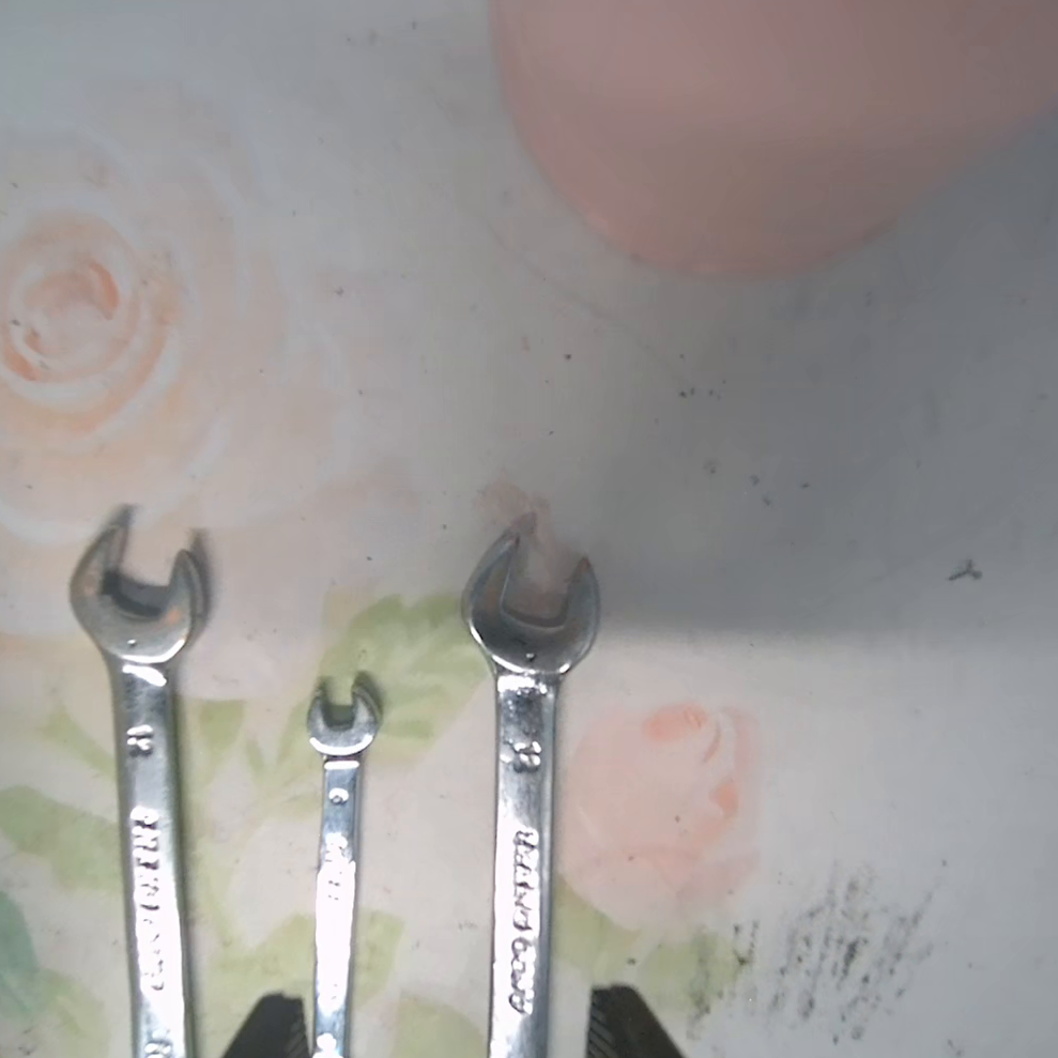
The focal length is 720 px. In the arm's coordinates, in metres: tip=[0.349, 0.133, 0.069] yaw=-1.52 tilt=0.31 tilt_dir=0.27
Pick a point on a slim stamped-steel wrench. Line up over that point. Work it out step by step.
Slim stamped-steel wrench: pixel (336, 738)
Going straight down, the gripper lands at: (447, 804)
Offset right in the picture: about -0.023 m
Offset up in the picture: about 0.014 m
Picture right, in the arm's axes = (cos(yaw), sin(yaw)) = (cos(-1.52), sin(-1.52)) = (0.051, -0.999)
Picture up, in the arm's axes = (-sin(yaw), cos(yaw)) = (0.999, 0.051)
Move = offset right * picture right + offset up * picture up = -0.023 * (0.051, -0.999) + 0.014 * (0.999, 0.051) = (0.013, 0.024) m
New position = tip + move = (0.349, 0.133) + (0.013, 0.024) = (0.362, 0.157) m
Distance to move = sqrt(0.013^2 + 0.024^2) = 0.027 m
Already lined up (within 0.02 m)? 0.027 >= 0.02, so no
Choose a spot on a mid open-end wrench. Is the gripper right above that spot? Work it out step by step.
Mid open-end wrench: pixel (143, 618)
Going straight down, the gripper lands at: (447, 804)
Offset right in the picture: about -0.062 m
Offset up in the picture: about 0.038 m
Picture right, in the arm's axes = (cos(yaw), sin(yaw)) = (cos(-1.52), sin(-1.52)) = (0.051, -0.999)
Picture up, in the arm's axes = (-sin(yaw), cos(yaw)) = (0.999, 0.051)
Move = offset right * picture right + offset up * picture up = -0.062 * (0.051, -0.999) + 0.038 * (0.999, 0.051) = (0.035, 0.064) m
New position = tip + move = (0.349, 0.133) + (0.035, 0.064) = (0.384, 0.197) m
Distance to move = sqrt(0.035^2 + 0.064^2) = 0.073 m
Lined up (within 0.02 m)? 0.073 >= 0.02, so no
